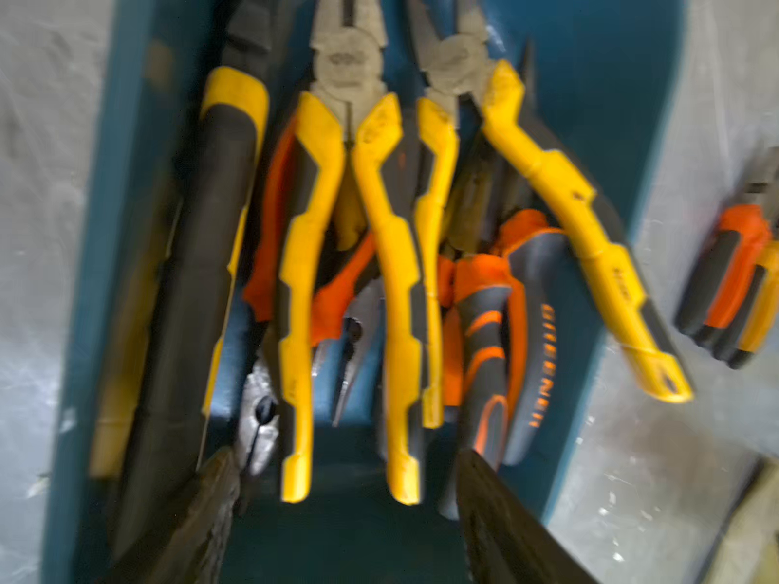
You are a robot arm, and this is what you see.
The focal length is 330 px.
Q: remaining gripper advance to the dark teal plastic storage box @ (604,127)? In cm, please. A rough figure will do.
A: approximately 8 cm
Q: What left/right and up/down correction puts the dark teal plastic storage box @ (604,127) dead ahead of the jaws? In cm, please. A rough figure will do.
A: 10 cm to the right, 8 cm up
